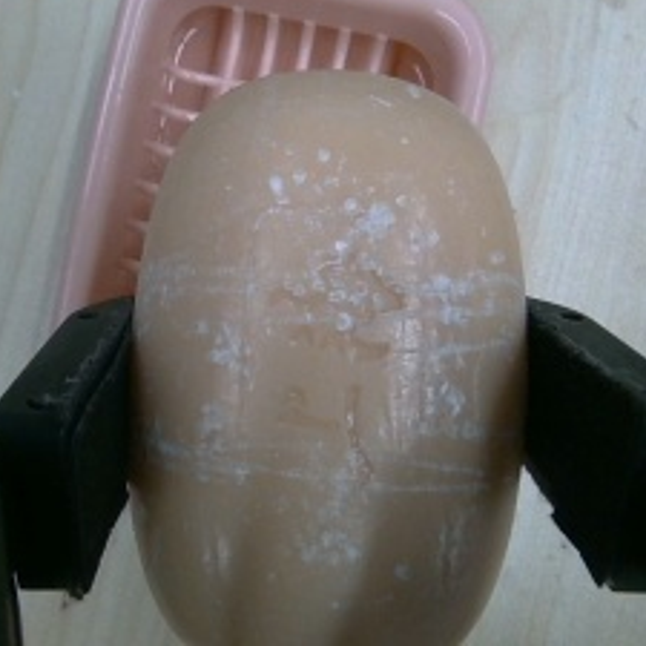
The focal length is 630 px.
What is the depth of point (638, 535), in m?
0.070
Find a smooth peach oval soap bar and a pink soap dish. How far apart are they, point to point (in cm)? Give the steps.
Smooth peach oval soap bar: pixel (331, 294), depth ≈ 7.5 cm
Pink soap dish: pixel (231, 21), depth ≈ 15.1 cm
Gap across the image ≈ 6.9 cm
Depth gap = 15.1 - 7.5 = 7.6 cm
Total distance = sqrt(gap across the image^2 + depth gap^2) = sqrt(6.9^2 + 7.6^2) = 10.3 cm
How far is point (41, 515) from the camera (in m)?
0.069
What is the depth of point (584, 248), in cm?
16.7
